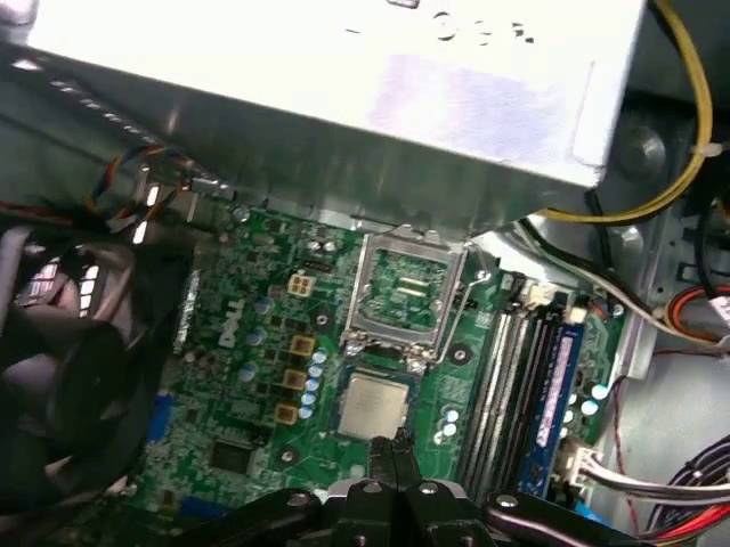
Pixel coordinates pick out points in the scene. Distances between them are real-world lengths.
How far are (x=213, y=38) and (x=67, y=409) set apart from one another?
11.4cm

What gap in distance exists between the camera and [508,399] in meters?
0.23

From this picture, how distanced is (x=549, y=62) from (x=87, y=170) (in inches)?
5.86

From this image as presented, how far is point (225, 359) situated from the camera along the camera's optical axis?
24.1cm

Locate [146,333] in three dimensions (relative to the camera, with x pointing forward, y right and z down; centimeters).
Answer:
(18.2, -8.8, 2.2)

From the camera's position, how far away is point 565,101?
97 mm

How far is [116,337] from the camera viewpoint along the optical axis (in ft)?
0.50

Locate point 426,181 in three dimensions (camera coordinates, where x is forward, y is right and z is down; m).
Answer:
(0.131, 0.018, -0.028)

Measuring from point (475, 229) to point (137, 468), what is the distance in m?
0.21

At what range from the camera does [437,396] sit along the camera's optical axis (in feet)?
0.78

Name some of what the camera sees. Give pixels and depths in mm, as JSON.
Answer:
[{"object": "green board", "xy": [264, 457], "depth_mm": 240}, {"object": "cpu", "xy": [375, 406], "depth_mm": 235}]

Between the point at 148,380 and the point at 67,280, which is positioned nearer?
the point at 67,280

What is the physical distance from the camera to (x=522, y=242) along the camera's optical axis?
0.805 feet

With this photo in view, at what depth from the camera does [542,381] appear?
229mm

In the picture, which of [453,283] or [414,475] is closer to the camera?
[414,475]

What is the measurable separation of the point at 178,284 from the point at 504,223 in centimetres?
13.1

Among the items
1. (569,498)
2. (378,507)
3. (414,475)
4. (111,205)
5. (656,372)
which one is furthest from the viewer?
(656,372)

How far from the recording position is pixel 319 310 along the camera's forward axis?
0.24 m
